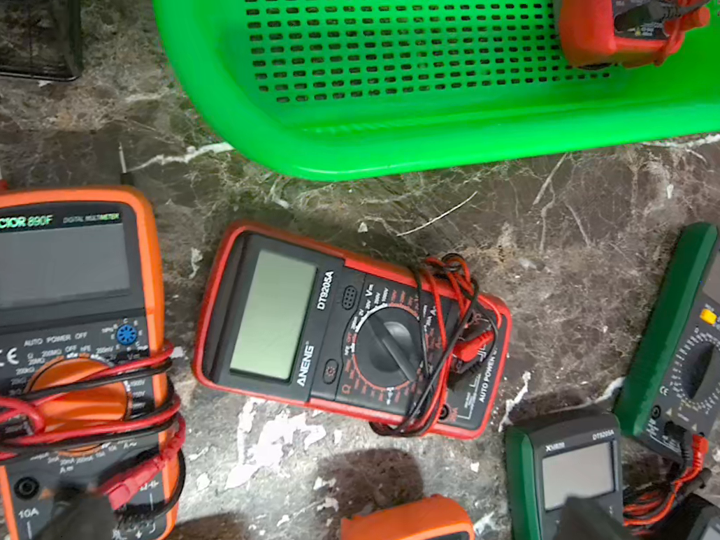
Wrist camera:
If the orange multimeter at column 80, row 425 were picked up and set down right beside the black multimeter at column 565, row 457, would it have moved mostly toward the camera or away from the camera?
away from the camera
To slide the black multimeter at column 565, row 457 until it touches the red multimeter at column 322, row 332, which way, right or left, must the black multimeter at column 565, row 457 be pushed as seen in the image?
left
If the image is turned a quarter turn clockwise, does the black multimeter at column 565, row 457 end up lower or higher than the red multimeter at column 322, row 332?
lower
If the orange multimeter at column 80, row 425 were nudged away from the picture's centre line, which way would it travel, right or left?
left
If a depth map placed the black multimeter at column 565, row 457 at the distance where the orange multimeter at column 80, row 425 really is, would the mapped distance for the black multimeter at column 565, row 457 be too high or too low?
too low
